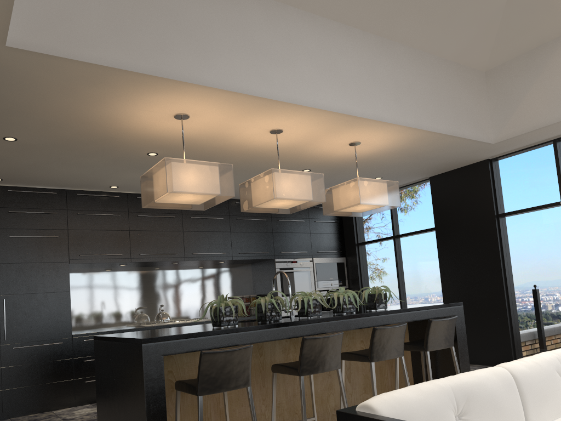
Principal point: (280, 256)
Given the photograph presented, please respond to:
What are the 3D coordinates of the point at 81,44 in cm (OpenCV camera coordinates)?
(-119, -127, 289)

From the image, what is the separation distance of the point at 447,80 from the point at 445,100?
0.75ft

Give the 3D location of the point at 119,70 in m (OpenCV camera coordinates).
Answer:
(-1.01, -1.17, 3.02)

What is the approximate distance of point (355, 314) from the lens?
3.84m

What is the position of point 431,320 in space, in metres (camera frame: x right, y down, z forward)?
(1.31, 0.55, 4.18)

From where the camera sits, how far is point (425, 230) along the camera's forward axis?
675 centimetres

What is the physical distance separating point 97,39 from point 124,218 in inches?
130

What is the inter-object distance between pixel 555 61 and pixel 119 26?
4107 millimetres

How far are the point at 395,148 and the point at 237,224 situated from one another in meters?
2.65

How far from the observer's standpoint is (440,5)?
4255 mm

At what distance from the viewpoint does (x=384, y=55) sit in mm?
4443

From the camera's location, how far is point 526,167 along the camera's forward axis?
18.4 ft

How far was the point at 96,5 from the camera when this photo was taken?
2.97 m

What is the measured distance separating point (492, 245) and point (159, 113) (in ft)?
13.9

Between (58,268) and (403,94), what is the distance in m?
4.17

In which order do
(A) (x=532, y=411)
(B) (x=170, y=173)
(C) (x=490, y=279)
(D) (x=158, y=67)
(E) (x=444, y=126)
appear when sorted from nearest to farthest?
(A) (x=532, y=411)
(D) (x=158, y=67)
(B) (x=170, y=173)
(E) (x=444, y=126)
(C) (x=490, y=279)

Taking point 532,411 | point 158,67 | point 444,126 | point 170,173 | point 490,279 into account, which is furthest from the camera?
point 490,279

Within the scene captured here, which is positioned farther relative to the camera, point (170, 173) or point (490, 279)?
point (490, 279)

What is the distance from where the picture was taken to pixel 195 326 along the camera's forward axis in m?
4.04

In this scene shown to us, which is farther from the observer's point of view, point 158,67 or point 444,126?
point 444,126

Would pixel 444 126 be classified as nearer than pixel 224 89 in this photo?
No

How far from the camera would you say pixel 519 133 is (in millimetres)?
5054

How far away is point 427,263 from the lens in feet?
22.3
